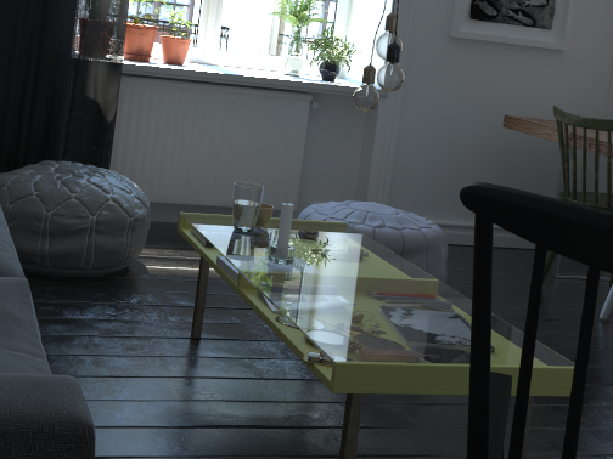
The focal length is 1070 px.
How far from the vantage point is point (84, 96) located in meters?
4.78

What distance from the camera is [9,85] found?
182 inches

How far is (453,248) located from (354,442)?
3.27 m

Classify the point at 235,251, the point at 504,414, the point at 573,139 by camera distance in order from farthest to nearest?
the point at 235,251 > the point at 573,139 > the point at 504,414

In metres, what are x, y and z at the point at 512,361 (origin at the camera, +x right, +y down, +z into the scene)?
(1.35, 0.85, 7.48)

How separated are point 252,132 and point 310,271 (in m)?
3.12

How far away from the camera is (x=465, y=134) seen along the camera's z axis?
5633 mm

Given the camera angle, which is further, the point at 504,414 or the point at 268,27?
the point at 268,27

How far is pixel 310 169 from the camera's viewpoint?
18.1 ft

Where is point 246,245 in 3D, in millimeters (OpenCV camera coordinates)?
(-477, 123, 8580)

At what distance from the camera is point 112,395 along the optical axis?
10.0 feet

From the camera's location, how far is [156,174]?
513cm

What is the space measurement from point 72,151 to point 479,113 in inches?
84.2

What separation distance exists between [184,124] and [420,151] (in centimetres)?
125

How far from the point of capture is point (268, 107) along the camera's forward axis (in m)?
5.25

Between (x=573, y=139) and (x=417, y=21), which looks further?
(x=417, y=21)

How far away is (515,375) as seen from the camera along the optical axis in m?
2.50

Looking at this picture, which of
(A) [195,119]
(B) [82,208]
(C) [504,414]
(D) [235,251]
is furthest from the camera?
(D) [235,251]

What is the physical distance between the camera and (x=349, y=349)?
28.7 feet

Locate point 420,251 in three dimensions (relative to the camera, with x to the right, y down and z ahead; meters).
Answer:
(0.42, 0.08, 4.09)

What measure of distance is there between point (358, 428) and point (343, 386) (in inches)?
6.0

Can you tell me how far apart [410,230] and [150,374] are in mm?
1274

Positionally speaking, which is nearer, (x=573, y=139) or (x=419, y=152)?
(x=573, y=139)
